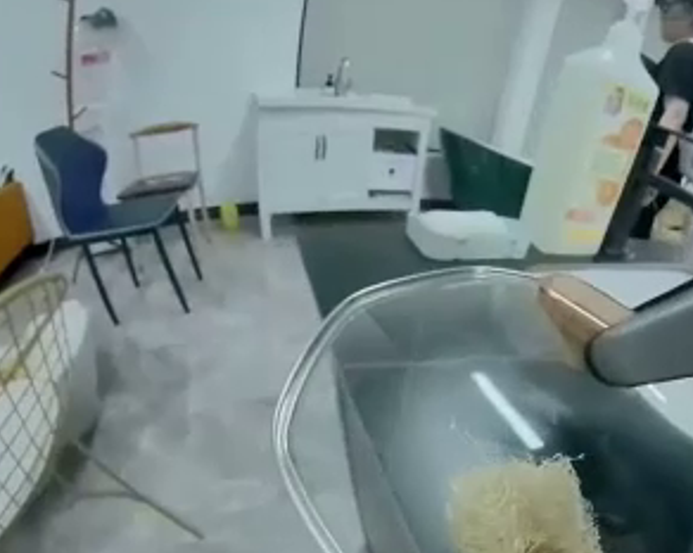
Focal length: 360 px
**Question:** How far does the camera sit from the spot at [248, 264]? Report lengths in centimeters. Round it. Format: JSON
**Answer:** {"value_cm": 210}

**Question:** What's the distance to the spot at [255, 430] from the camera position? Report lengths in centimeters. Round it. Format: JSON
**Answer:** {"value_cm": 110}

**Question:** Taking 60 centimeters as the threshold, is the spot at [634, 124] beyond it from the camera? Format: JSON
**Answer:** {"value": false}

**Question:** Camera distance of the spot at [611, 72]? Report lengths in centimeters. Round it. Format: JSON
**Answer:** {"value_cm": 29}

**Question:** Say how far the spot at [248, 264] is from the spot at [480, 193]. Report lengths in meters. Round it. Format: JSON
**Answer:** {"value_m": 1.58}

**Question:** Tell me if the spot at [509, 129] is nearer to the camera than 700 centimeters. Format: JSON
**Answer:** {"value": true}

